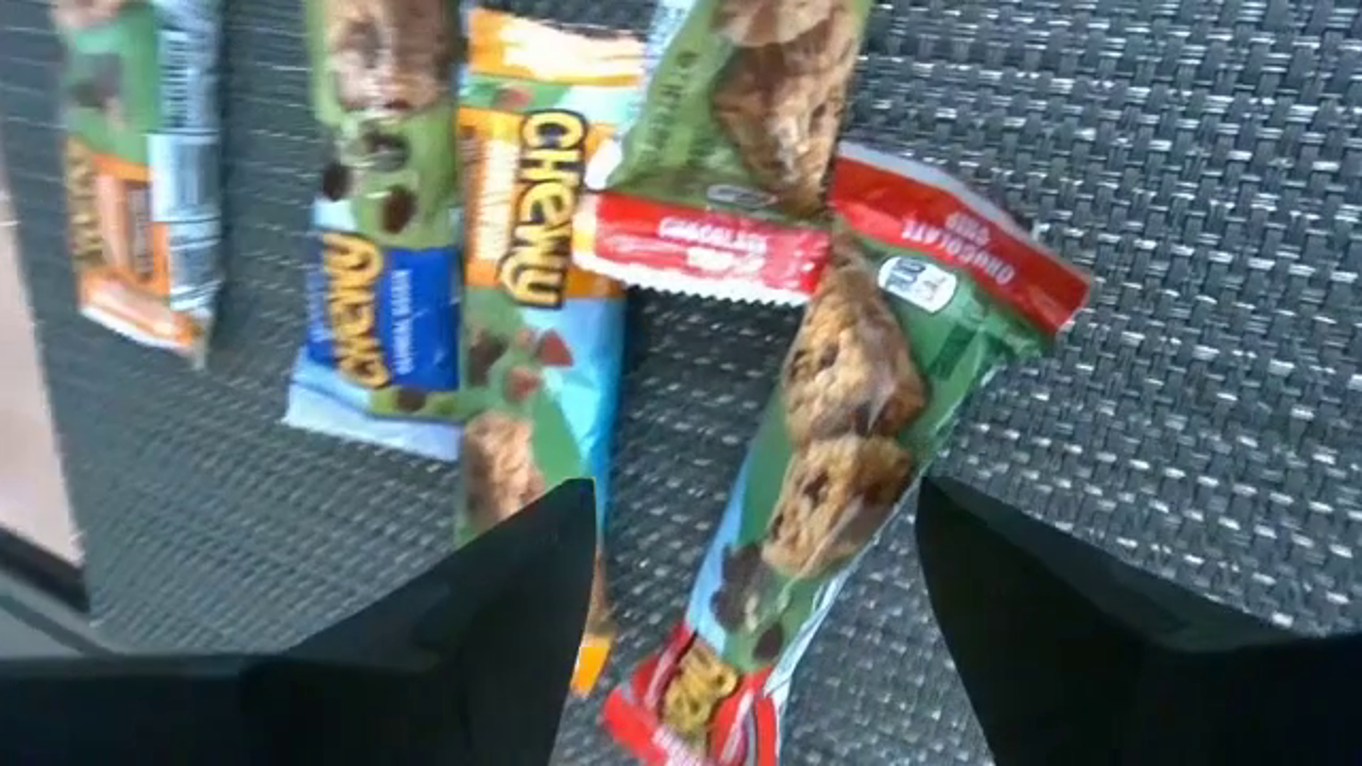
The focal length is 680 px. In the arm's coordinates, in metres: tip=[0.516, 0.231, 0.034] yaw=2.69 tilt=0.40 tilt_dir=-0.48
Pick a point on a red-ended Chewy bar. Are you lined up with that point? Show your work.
Red-ended Chewy bar: pixel (854, 445)
Spot straight below the gripper: (771, 478)
Error right in the picture ≈ 0.013 m
Error up in the picture ≈ 0.010 m
Picture right, in the arm's axes = (cos(yaw), sin(yaw)) = (cos(2.69), sin(2.69)) = (-0.900, 0.436)
Picture up, in the arm's axes = (-sin(yaw), cos(yaw)) = (-0.436, -0.900)
Move = error right * picture right + error up * picture up = 0.013 * (-0.900, 0.436) + 0.010 * (-0.436, -0.900) = (-0.016, -0.003) m
Target = tip + move = (0.516, 0.231) + (-0.016, -0.003) = (0.500, 0.228) m
Length of the move = sqrt((-0.016)^2 + (-0.003)^2) = 0.016 m
Lined up (within 0.02 m)? 0.016 < 0.02, so yes
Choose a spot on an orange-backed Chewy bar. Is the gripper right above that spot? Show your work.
Orange-backed Chewy bar: pixel (522, 277)
Spot straight below the gripper: (771, 478)
Error right in the picture ≈ -0.044 m
Error up in the picture ≈ 0.032 m
Picture right, in the arm's axes = (cos(yaw), sin(yaw)) = (cos(2.69), sin(2.69)) = (-0.900, 0.436)
Picture up, in the arm's axes = (-sin(yaw), cos(yaw)) = (-0.436, -0.900)
Move = error right * picture right + error up * picture up = -0.044 * (-0.900, 0.436) + 0.032 * (-0.436, -0.900) = (0.026, -0.048) m
Target = tip + move = (0.516, 0.231) + (0.026, -0.048) = (0.542, 0.183) m
Length of the move = sqrt(0.026^2 + (-0.048)^2) = 0.055 m
Lined up (within 0.02 m)? 0.055 >= 0.02, so no
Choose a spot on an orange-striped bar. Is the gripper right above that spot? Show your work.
Orange-striped bar: pixel (139, 192)
Spot straight below the gripper: (771, 478)
Error right in the picture ≈ -0.141 m
Error up in the picture ≈ 0.043 m
Picture right, in the arm's axes = (cos(yaw), sin(yaw)) = (cos(2.69), sin(2.69)) = (-0.900, 0.436)
Picture up, in the arm's axes = (-sin(yaw), cos(yaw)) = (-0.436, -0.900)
Move = error right * picture right + error up * picture up = -0.141 * (-0.900, 0.436) + 0.043 * (-0.436, -0.900) = (0.108, -0.100) m
Target = tip + move = (0.516, 0.231) + (0.108, -0.100) = (0.624, 0.131) m
Length of the move = sqrt(0.108^2 + (-0.100)^2) = 0.147 m
Lined up (within 0.02 m)? 0.147 >= 0.02, so no
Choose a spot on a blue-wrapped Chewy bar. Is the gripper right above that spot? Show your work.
Blue-wrapped Chewy bar: pixel (375, 320)
Spot straight below the gripper: (771, 478)
Error right in the picture ≈ -0.079 m
Error up in the picture ≈ 0.021 m
Picture right, in the arm's axes = (cos(yaw), sin(yaw)) = (cos(2.69), sin(2.69)) = (-0.900, 0.436)
Picture up, in the arm's axes = (-sin(yaw), cos(yaw)) = (-0.436, -0.900)
Move = error right * picture right + error up * picture up = -0.079 * (-0.900, 0.436) + 0.021 * (-0.436, -0.900) = (0.062, -0.053) m
Target = tip + move = (0.516, 0.231) + (0.062, -0.053) = (0.578, 0.178) m
Length of the move = sqrt(0.062^2 + (-0.053)^2) = 0.082 m
Lined up (within 0.02 m)? 0.082 >= 0.02, so no
